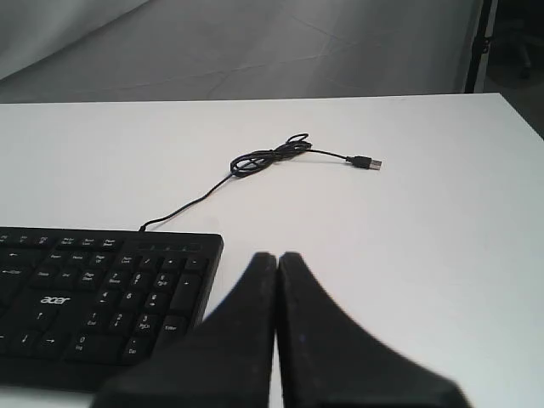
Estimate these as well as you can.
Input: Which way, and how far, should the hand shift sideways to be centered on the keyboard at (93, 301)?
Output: 13.4 cm left.
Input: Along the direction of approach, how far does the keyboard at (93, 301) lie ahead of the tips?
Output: 17.1 cm.
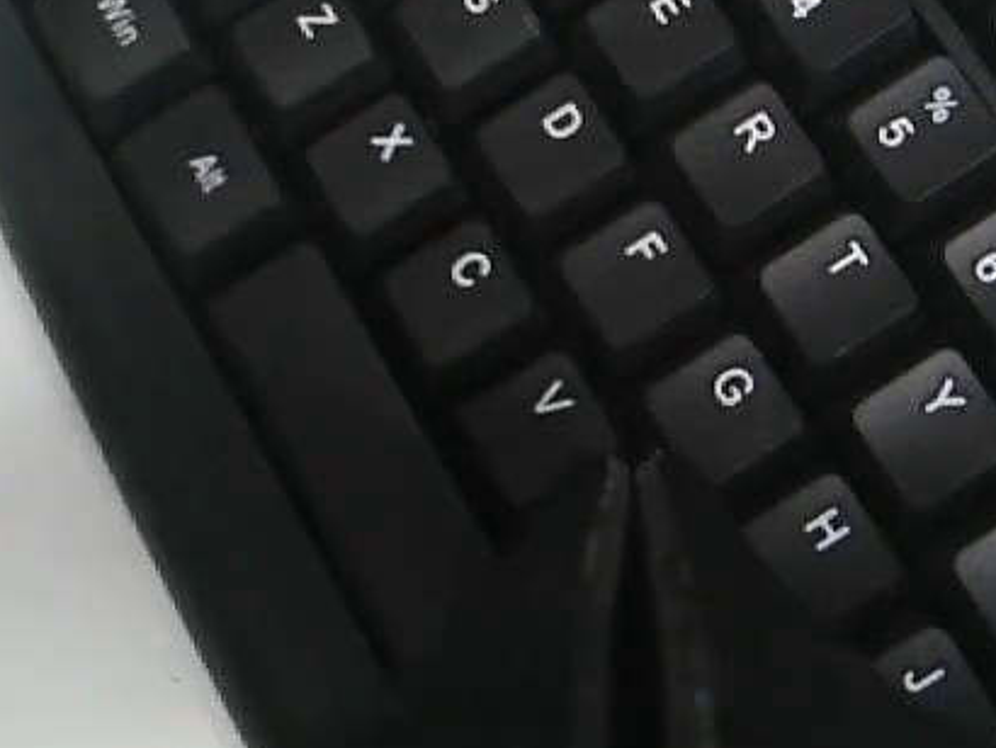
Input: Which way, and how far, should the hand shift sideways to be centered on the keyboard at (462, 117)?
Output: 2.0 cm left.
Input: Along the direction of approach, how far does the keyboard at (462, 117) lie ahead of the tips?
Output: 4.5 cm.
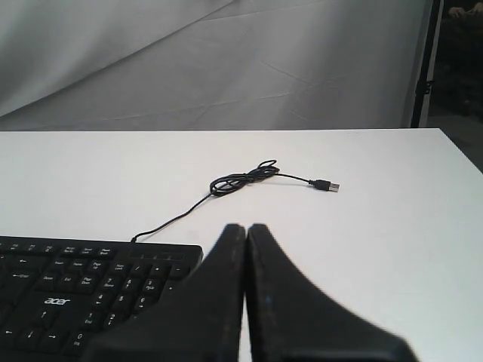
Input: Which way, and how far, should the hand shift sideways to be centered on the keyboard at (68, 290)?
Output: 15.7 cm left.
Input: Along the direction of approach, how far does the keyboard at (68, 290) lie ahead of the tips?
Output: 18.2 cm.
